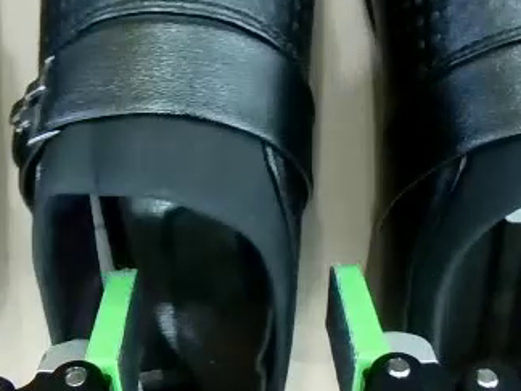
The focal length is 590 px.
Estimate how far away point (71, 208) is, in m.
0.133
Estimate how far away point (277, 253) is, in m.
0.123
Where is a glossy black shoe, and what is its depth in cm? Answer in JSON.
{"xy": [515, 145], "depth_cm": 11.8}
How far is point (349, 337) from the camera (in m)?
0.113
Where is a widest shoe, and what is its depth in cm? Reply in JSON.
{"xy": [166, 118], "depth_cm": 11.7}
